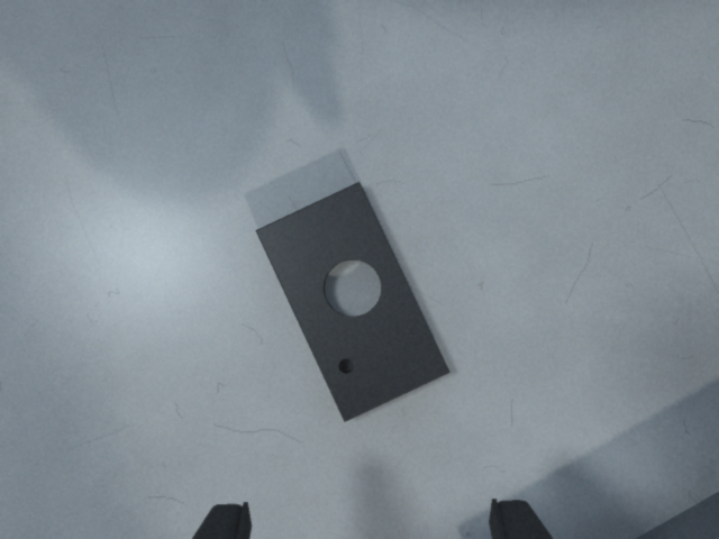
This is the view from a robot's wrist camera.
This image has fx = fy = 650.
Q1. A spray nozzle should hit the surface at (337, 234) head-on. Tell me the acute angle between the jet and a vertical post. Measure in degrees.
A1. 0

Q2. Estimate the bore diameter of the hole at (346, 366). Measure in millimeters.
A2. 5

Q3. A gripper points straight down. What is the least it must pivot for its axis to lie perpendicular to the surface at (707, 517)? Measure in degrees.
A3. 90

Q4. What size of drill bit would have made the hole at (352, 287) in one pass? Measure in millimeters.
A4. 18

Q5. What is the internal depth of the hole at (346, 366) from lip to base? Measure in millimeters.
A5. 6

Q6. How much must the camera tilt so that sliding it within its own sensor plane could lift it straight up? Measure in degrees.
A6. 87

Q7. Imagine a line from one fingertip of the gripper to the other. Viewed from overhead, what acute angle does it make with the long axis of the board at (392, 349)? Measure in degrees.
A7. 66

